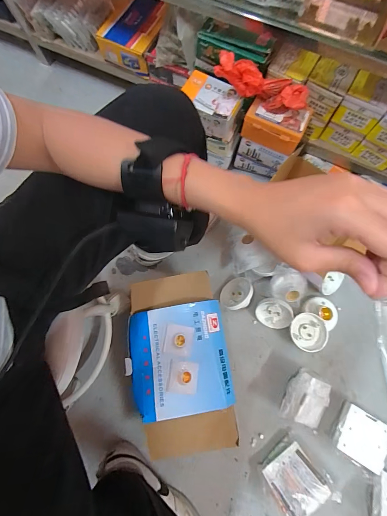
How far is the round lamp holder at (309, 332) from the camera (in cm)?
60.6
